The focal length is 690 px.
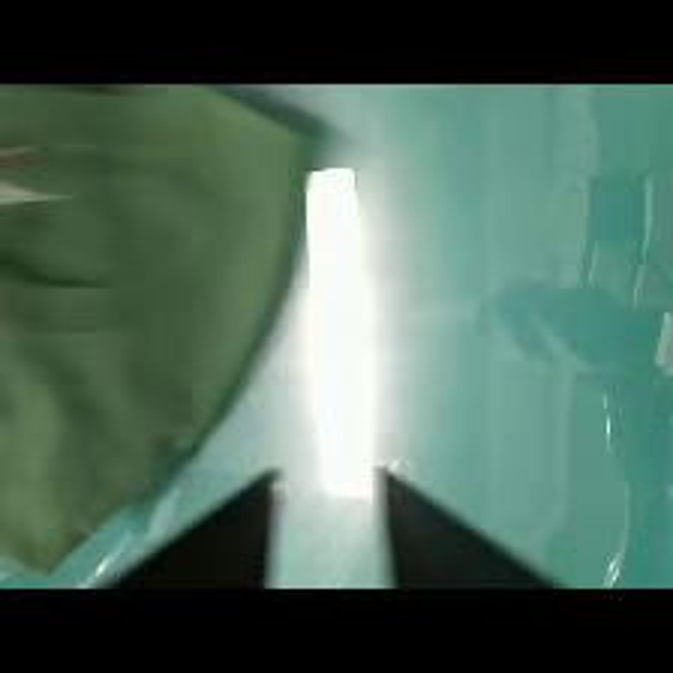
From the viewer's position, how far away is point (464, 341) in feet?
1.09

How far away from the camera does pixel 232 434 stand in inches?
15.30

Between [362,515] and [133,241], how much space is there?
191mm

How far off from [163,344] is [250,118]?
0.414 feet

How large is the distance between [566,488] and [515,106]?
0.18 m

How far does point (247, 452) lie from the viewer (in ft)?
1.27

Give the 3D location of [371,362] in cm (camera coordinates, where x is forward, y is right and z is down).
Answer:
(35.0, 4.0, -0.6)

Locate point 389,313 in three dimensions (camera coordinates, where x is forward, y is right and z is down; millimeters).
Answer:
(341, 48, -30)

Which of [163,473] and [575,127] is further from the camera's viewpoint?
[163,473]

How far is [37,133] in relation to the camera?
1.182 feet

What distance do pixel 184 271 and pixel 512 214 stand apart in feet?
0.55

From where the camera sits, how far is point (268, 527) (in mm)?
173

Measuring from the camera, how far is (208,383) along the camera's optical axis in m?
0.38

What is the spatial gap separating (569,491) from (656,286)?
102mm

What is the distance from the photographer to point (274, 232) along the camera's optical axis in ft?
1.15

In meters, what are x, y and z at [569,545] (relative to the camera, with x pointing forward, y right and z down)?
(0.336, 0.135, 0.084)

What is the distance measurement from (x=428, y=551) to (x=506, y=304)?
20.6 cm

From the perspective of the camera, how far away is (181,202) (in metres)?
0.36

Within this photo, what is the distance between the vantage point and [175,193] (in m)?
0.36
